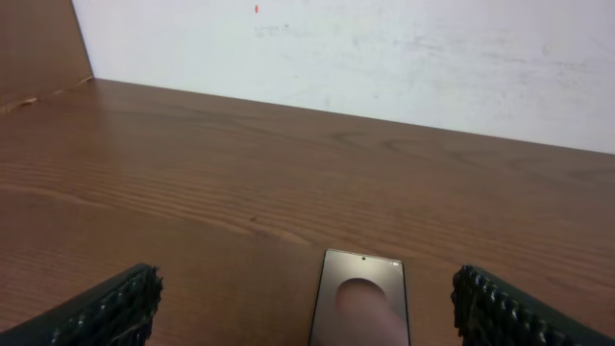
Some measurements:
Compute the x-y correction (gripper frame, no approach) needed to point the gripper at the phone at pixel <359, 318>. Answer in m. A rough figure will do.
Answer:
Move 0.04 m right and 0.15 m down.
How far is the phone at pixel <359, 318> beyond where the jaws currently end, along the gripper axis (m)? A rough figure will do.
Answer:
About 0.11 m, forward only.
